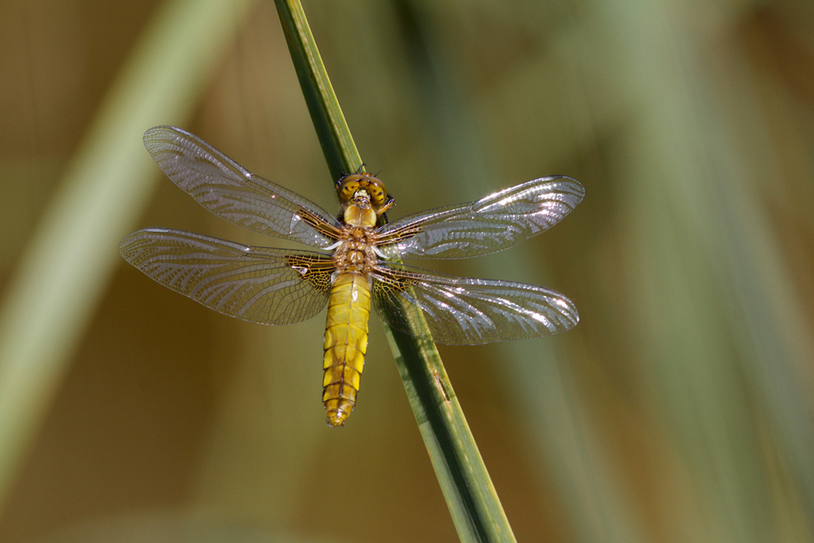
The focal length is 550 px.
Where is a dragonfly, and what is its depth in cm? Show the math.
Pixel: (351, 260)
Opposite edges: (130, 234), (575, 307)
Size in the image = sqrt((575 - 130)**2 + (307 - 234)**2) = 451 px
Actual size ~ 7.1 cm
Distance = focal length * actual size / size in the image = 550 * 7.1 / 451 = 8.7 cm
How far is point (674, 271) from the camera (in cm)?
7.6
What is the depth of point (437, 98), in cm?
9.7
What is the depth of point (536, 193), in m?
0.085
